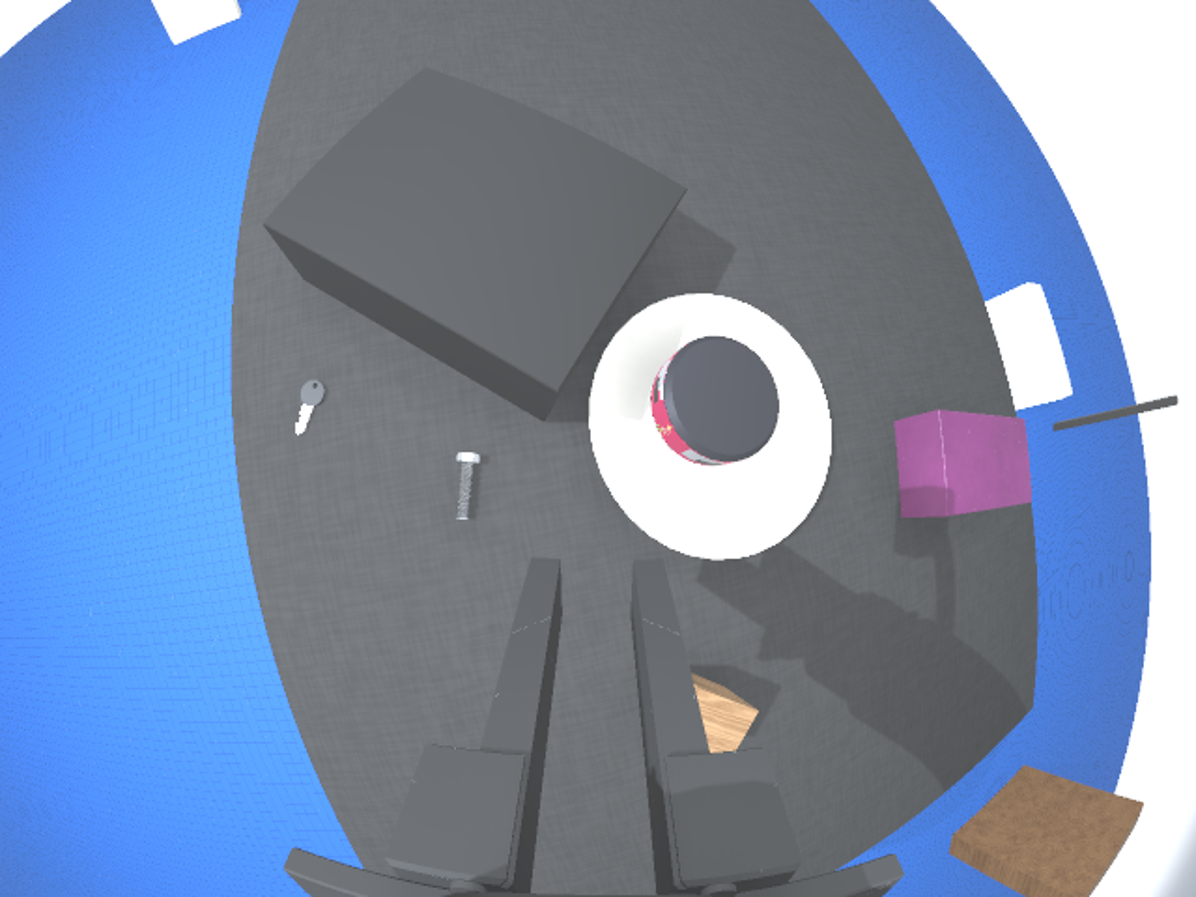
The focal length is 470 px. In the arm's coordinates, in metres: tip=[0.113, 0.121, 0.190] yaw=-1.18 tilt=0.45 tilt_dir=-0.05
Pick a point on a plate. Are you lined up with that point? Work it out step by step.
Plate: at (683, 486)
Spot straight below the gripper: (554, 553)
Offset right in the picture ≈ 0.087 m
Offset up in the picture ≈ 0.044 m
Picture right, in the arm's axes = (cos(yaw), sin(yaw)) = (cos(-1.18), sin(-1.18)) = (0.381, -0.925)
Picture up, in the arm's axes = (-sin(yaw), cos(yaw)) = (0.925, 0.381)
Move = offset right × picture right + offset up × picture up = 0.087 × (0.381, -0.925) + 0.044 × (0.925, 0.381) = (0.074, -0.064) m
New position = tip + move = (0.113, 0.121) + (0.074, -0.064) = (0.187, 0.057) m
Length of the move = √(0.074² + (-0.064)²) = 0.098 m
Lined up (within 0.02 m)? 0.098 ≥ 0.02, so no
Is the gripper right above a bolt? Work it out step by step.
Bolt: at (466, 483)
Spot straight below the gripper: (554, 553)
Offset right in the picture ≈ -0.057 m
Offset up in the picture ≈ 0.043 m
Picture right, in the arm's axes = (cos(yaw), sin(yaw)) = (cos(-1.18), sin(-1.18)) = (0.381, -0.925)
Picture up, in the arm's axes = (-sin(yaw), cos(yaw)) = (0.925, 0.381)
Move = offset right × picture right + offset up × picture up = -0.057 × (0.381, -0.925) + 0.043 × (0.925, 0.381) = (0.018, 0.069) m
New position = tip + move = (0.113, 0.121) + (0.018, 0.069) = (0.131, 0.190) m
Length of the move = √(0.018² + 0.069²) = 0.071 m
Lined up (within 0.02 m)? 0.071 ≥ 0.02, so no
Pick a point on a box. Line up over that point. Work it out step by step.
Box: at (477, 232)
Spot straight below the gripper: (554, 553)
Offset right in the picture ≈ -0.057 m
Offset up in the picture ≈ 0.175 m
Picture right, in the arm's axes = (cos(yaw), sin(yaw)) = (cos(-1.18), sin(-1.18)) = (0.381, -0.925)
Picture up, in the arm's axes = (-sin(yaw), cos(yaw)) = (0.925, 0.381)
Move = offset right × picture right + offset up × picture up = -0.057 × (0.381, -0.925) + 0.175 × (0.925, 0.381) = (0.140, 0.119) m
New position = tip + move = (0.113, 0.121) + (0.140, 0.119) = (0.253, 0.240) m
Length of the move = √(0.140² + 0.119²) = 0.184 m
Lined up already (within 0.02 m)? 0.184 ≥ 0.02, so no
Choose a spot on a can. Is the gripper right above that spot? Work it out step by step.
Can: at (714, 402)
Spot straight below the gripper: (554, 553)
Offset right in the picture ≈ 0.096 m
Offset up in the picture ≈ 0.096 m
Picture right, in the arm's axes = (cos(yaw), sin(yaw)) = (cos(-1.18), sin(-1.18)) = (0.381, -0.925)
Picture up, in the arm's axes = (-sin(yaw), cos(yaw)) = (0.925, 0.381)
Move = offset right × picture right + offset up × picture up = 0.096 × (0.381, -0.925) + 0.096 × (0.925, 0.381) = (0.125, -0.052) m
New position = tip + move = (0.113, 0.121) + (0.125, -0.052) = (0.238, 0.069) m
Length of the move = √(0.125² + (-0.052)²) = 0.135 m
Lined up (within 0.02 m)? 0.135 ≥ 0.02, so no
